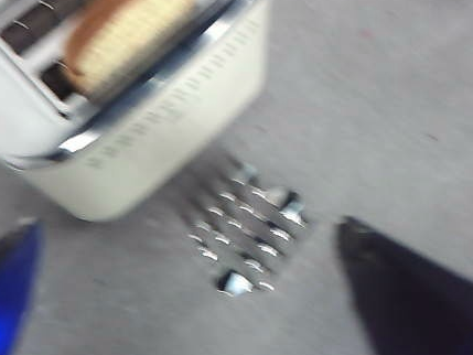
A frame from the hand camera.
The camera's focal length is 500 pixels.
How far is the toaster at [171, 114] in front of your fingers, counting only the gripper's forward direction? Answer: 0.251 m
The toaster at [171, 114] sits on which side of the fingers, left or right? Answer: Left
